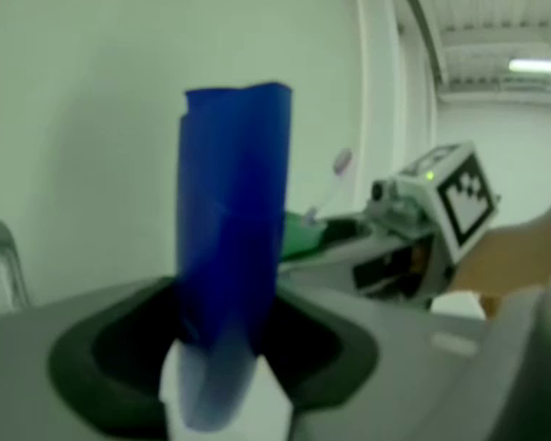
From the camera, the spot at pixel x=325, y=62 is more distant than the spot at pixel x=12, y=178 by 57.4cm.
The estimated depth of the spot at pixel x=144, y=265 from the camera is 41.5cm.
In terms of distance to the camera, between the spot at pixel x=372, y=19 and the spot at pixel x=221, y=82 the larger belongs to the spot at pixel x=372, y=19.
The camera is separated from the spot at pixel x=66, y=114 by 22.1cm.
